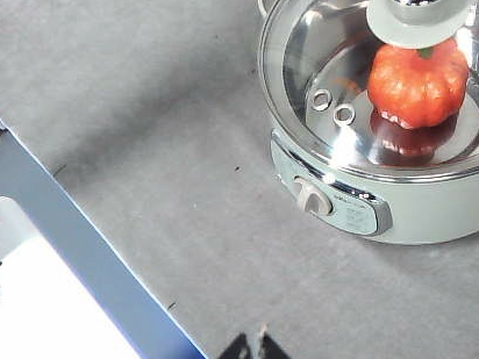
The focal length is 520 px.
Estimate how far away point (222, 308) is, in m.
0.495
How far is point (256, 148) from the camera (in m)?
0.551
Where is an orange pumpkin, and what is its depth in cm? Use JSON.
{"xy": [415, 85], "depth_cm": 41.3}
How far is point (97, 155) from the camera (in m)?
0.593
